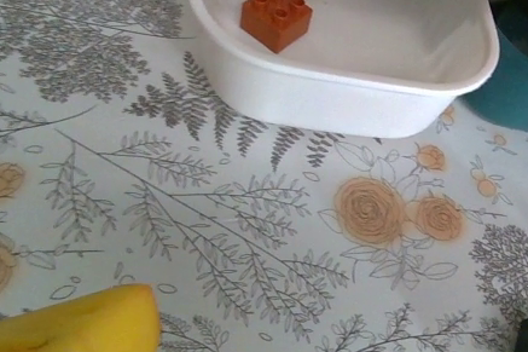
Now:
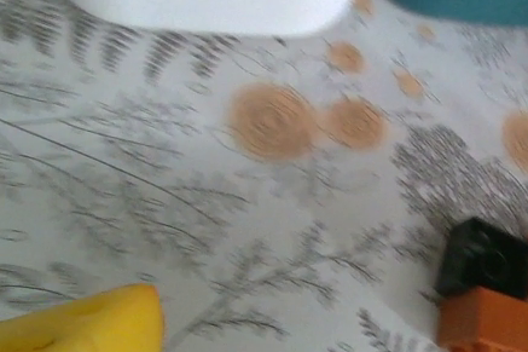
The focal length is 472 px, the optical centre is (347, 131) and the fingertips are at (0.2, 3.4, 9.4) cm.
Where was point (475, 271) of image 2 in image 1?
out of view
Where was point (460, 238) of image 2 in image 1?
out of view
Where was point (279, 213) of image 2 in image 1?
[374, 292]
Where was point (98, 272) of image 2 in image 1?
[228, 328]
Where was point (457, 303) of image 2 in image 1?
out of view
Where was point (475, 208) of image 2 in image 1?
out of view
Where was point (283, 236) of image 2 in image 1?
[377, 313]
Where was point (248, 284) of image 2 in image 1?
out of view
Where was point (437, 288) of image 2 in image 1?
out of view
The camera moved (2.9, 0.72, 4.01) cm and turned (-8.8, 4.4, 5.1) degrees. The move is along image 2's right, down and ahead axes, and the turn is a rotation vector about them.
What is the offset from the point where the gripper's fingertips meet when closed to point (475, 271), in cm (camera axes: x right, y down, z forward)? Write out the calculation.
Match in image 1: out of view, so can't triangulate
Depth ≈ 18.9 cm
Right of the camera = (x − centre x) × depth ÷ focal length = (475 − 347) × 18.9 ÷ 472 = 5.1 cm
Down from the camera = (y − centre y) × depth ÷ focal length = (271 − 131) × 18.9 ÷ 472 = 5.6 cm
From the fingertips = (right, down, depth) − fingertips = (5.1, 5.6, 18.9) − (0.2, 3.4, 9.4) = (4.9, 2.2, 9.5) cm
Between the fingers? no
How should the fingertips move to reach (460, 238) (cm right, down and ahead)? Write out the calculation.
Match in image 1: out of view, so can't triangulate
Depth ≈ 20.0 cm
Right of the camera = (x − centre x) × depth ÷ focal length = (460 − 347) × 20.0 ÷ 472 = 4.8 cm
Down from the camera = (y − centre y) × depth ÷ focal length = (238 − 131) × 20.0 ÷ 472 = 4.5 cm
From the fingertips = (right, down, depth) − fingertips = (4.8, 4.5, 20.0) − (0.2, 3.4, 9.4) = (4.6, 1.1, 10.6) cm
Between the fingers? no
